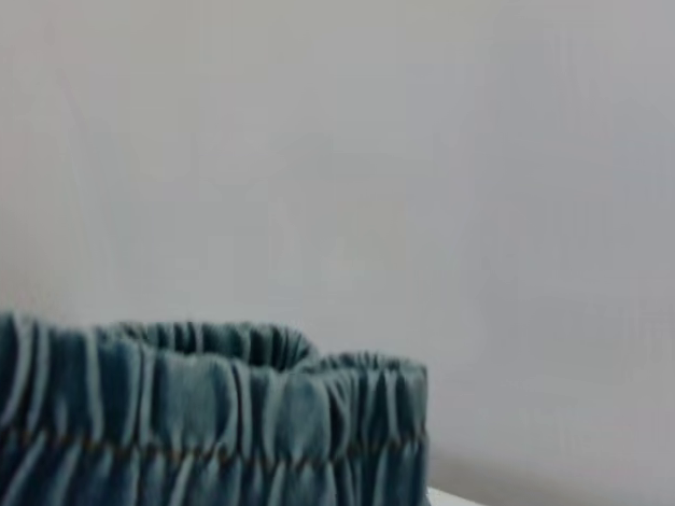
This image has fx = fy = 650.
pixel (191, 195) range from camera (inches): 20.2
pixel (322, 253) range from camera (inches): 17.6
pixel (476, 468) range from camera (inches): 16.9
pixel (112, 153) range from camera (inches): 22.0
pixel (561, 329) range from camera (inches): 13.9
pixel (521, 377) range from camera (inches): 15.0
